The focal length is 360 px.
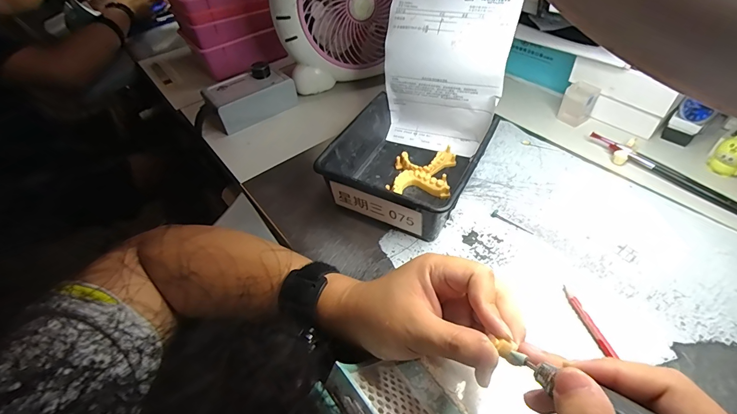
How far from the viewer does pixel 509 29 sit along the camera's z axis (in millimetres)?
387

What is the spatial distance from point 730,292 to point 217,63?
0.788 m

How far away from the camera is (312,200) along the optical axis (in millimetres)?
441

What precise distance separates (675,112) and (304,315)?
53.1 centimetres

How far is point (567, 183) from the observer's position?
445 mm

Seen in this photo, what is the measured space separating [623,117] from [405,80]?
1.012 feet

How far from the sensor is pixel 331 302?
0.284m

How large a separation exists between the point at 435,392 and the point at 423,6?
41.1 cm

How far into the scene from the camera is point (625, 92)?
1.578ft

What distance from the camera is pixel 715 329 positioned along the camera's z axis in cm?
31.2

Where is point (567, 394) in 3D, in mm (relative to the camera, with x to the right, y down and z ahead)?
(92, 87, 167)

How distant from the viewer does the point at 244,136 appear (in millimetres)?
585

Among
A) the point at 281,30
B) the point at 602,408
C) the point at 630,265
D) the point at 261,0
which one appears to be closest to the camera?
the point at 602,408

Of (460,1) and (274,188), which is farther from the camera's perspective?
(274,188)

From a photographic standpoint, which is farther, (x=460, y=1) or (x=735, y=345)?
(x=460, y=1)

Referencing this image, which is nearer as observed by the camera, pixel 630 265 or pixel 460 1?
pixel 630 265

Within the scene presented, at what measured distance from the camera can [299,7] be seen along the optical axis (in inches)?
21.14

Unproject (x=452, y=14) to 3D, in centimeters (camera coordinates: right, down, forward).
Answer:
(9.6, -22.0, 41.3)

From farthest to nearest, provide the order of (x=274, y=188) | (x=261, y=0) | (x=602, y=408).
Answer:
(x=261, y=0) → (x=274, y=188) → (x=602, y=408)

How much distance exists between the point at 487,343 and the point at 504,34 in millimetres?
326

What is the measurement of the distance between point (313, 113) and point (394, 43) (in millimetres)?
229

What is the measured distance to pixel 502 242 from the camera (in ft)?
1.286

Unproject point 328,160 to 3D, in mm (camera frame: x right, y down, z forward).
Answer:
(-46, -54, 417)
